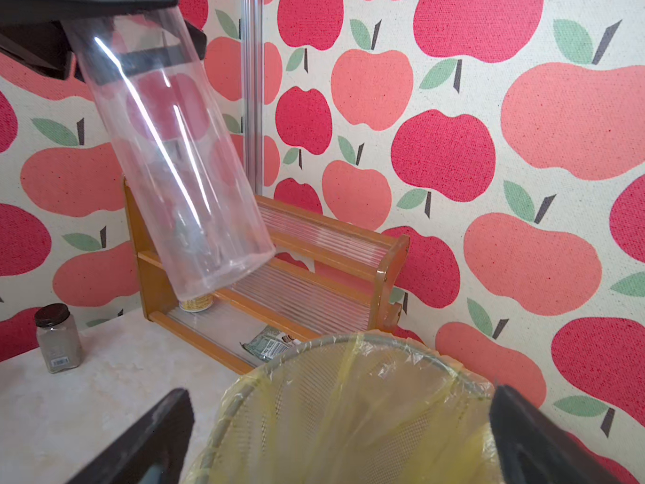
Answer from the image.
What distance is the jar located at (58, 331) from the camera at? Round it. The jar located at (58, 331) sits about 52 cm away.
